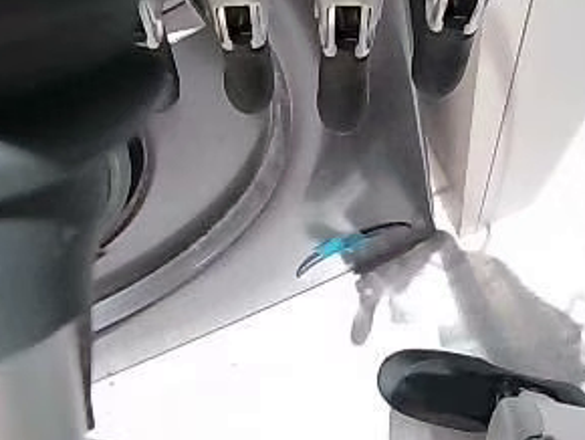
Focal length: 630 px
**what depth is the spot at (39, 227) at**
roughly 6.2 centimeters

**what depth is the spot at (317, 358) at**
roughly 67.0 centimeters

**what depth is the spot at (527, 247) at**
roughly 65.2 centimeters

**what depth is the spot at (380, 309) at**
roughly 66.7 centimeters

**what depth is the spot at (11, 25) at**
roughly 5.0 centimeters

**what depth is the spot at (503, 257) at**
roughly 65.5 centimeters

